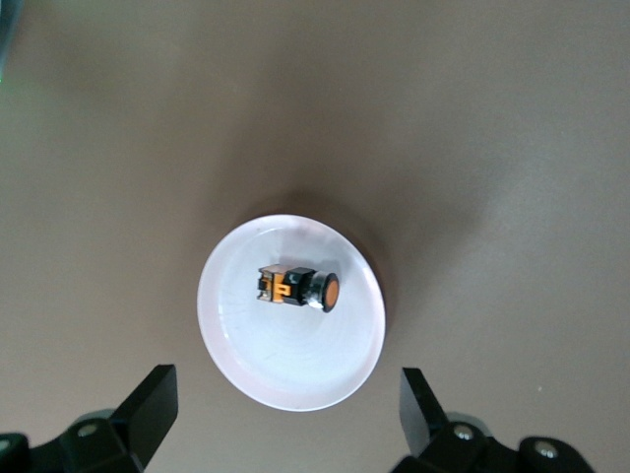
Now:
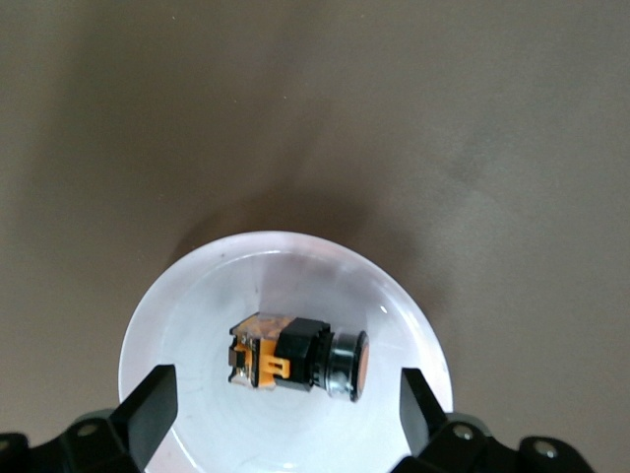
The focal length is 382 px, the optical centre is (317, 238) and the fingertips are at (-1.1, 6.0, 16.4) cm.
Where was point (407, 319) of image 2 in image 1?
[363, 271]
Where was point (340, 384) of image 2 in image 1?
[315, 300]
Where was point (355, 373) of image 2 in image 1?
[324, 294]
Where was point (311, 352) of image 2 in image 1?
[301, 281]
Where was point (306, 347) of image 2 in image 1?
[299, 278]
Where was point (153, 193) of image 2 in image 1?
[221, 191]
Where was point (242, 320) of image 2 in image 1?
[267, 266]
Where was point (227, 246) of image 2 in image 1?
[260, 223]
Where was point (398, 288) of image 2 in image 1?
[357, 251]
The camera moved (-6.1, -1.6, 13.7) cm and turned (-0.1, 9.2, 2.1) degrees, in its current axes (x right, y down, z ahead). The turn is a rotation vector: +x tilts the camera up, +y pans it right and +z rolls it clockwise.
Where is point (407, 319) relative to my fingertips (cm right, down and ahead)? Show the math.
Match in image 1: (363, 271)
Lens distortion: small
Without the rotation = (363, 271) rotated by (0.1, -9.2, -2.1) degrees = (303, 270)
Parallax in x = 303 - 407 = -104 px
Pixels from centre = 303 - 317 = -14 px
Depth = (focal length * move right - pixels from centre * move ahead) / parallax = (382 * (-6.1) - (-14) * 13.7) / (-104) = (-2330.2 - (-191.8)) / (-104) = -2138.4 / (-104) = 20.6 cm
Right of the camera = (x - centre x) * depth / focal length = (407 - 317) * 20.6 / 382 = 4.9 cm
Down from the camera = (y - centre y) * depth / focal length = (319 - 238) * 20.6 / 382 = 4.4 cm
Offset = (right, down, depth) - fingertips = (4.9, 4.4, 20.6) - (-1.1, 6.0, 16.4) = (6.0, -1.6, 4.2) cm
Between the fingers? no
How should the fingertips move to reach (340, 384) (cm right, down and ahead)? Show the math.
Match in image 1: (315, 300)
Lens distortion: small
Without the rotation = (315, 300) rotated by (0.1, -9.2, -2.1) degrees = (255, 301)
Parallax in x = 255 - 340 = -85 px
Pixels from centre = 255 - 317 = -62 px
Depth = (focal length * move right - pixels from centre * move ahead) / parallax = (382 * (-6.1) - (-62) * 13.7) / (-85) = (-2330.2 - (-849.4)) / (-85) = -1480.8 / (-85) = 17.4 cm
Right of the camera = (x - centre x) * depth / focal length = (340 - 317) * 17.4 / 382 = 1.0 cm
Down from the camera = (y - centre y) * depth / focal length = (384 - 238) * 17.4 / 382 = 6.7 cm
Offset = (right, down, depth) - fingertips = (1.0, 6.7, 17.4) - (-1.1, 6.0, 16.4) = (2.1, 0.7, 1.0) cm
Between the fingers? maybe
